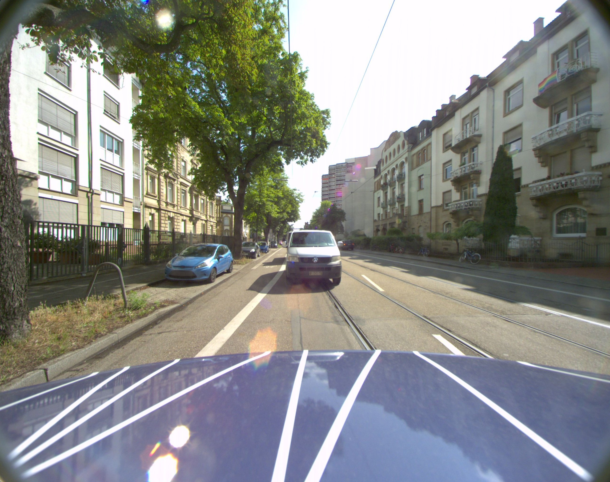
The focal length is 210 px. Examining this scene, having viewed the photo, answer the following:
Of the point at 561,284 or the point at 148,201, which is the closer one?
the point at 561,284

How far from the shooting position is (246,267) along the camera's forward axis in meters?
13.5

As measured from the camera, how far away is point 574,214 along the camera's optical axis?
14068mm

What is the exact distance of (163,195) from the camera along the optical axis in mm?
22703

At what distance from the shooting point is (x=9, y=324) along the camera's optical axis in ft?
9.08

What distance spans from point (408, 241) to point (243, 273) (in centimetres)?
2294

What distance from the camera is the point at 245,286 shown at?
8113 millimetres

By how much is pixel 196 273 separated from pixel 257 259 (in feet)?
36.2

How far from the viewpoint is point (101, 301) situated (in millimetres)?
5586

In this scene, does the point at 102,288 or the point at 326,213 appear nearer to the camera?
the point at 102,288

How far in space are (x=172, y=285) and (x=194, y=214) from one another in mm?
24758

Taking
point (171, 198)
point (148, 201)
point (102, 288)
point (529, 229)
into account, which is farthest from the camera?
point (171, 198)

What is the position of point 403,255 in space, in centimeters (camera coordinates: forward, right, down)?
(2136, 971, 125)

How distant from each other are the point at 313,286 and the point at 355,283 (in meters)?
1.80

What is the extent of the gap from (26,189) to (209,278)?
475 inches

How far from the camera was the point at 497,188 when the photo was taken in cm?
1328

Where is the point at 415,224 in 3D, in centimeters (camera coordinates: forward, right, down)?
(3167, 1610, -276)

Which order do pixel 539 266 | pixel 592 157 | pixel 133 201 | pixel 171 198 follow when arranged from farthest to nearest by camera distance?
1. pixel 171 198
2. pixel 133 201
3. pixel 592 157
4. pixel 539 266

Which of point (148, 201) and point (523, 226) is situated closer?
point (523, 226)

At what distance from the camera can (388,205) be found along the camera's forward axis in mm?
39340

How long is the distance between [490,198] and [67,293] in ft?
67.2

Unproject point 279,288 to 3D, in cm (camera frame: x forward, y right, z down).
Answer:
(740, -92, 156)

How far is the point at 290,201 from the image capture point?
29.3 m
